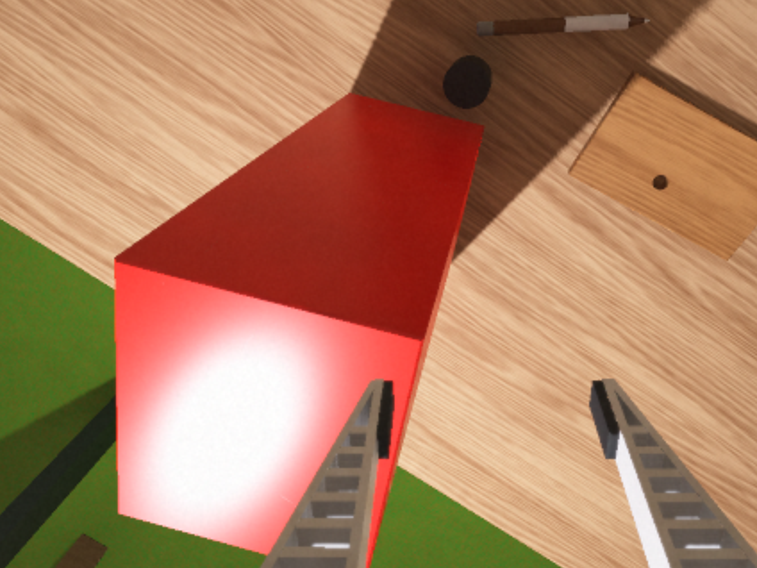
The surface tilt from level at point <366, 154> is 90 deg.
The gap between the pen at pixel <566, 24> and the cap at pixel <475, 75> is 11 millimeters.
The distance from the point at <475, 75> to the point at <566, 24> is 55 millimeters.
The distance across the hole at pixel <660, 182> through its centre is 9 millimeters.
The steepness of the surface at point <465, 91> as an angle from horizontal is 0 deg.
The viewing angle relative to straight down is 31 deg.
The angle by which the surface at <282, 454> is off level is 0 deg.
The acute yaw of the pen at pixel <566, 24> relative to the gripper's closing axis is 3 deg.
